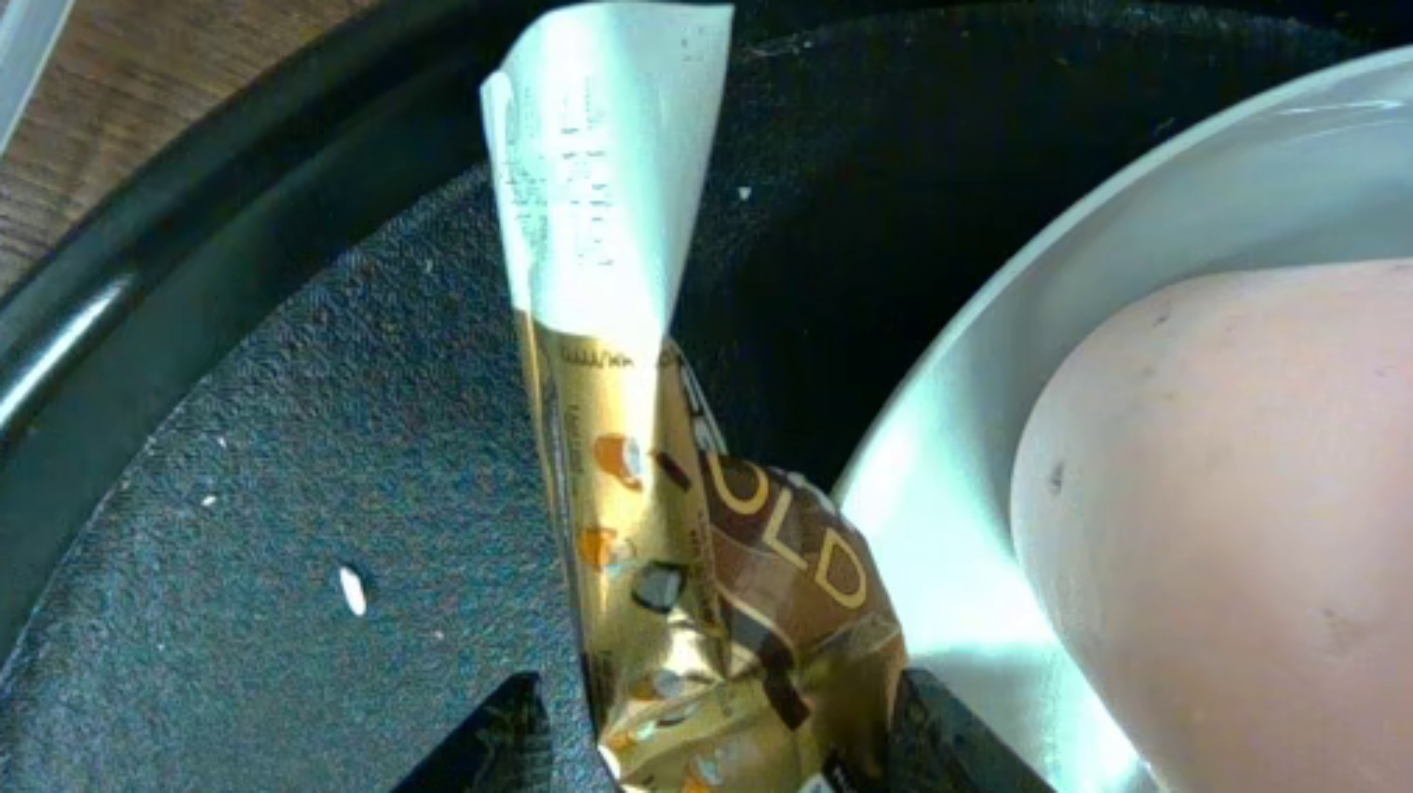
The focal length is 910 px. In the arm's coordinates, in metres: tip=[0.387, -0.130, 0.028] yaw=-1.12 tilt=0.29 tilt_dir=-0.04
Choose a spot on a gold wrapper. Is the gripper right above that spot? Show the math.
Gold wrapper: pixel (735, 610)
Where the gripper would land: (719, 719)
Error right in the picture ≈ 0.000 m
Error up in the picture ≈ 0.017 m
Picture right, in the arm's axes = (cos(yaw), sin(yaw)) = (cos(-1.12), sin(-1.12)) = (0.436, -0.900)
Picture up, in the arm's axes = (-sin(yaw), cos(yaw)) = (0.900, 0.436)
Move = error right · picture right + error up · picture up = 0.000 · (0.436, -0.900) + 0.017 · (0.900, 0.436) = (0.015, 0.007) m
New position = tip + move = (0.387, -0.130) + (0.015, 0.007) = (0.402, -0.123) m
Distance to move = √(0.015² + 0.007²) = 0.017 m
Lined up (within 0.02 m)? 0.017 < 0.02, so yes
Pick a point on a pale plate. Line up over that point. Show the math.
Pale plate: pixel (1406, 157)
Where the gripper would land: (719, 719)
Error right in the picture ≈ 0.095 m
Error up in the picture ≈ 0.061 m
Picture right, in the arm's axes = (cos(yaw), sin(yaw)) = (cos(-1.12), sin(-1.12)) = (0.436, -0.900)
Picture up, in the arm's axes = (-sin(yaw), cos(yaw)) = (0.900, 0.436)
Move = error right · picture right + error up · picture up = 0.095 · (0.436, -0.900) + 0.061 · (0.900, 0.436) = (0.096, -0.059) m
New position = tip + move = (0.387, -0.130) + (0.096, -0.059) = (0.483, -0.189) m
Distance to move = √(0.096² + (-0.059)²) = 0.113 m
Lined up before moving (within 0.02 m)? 0.113 ≥ 0.02, so no
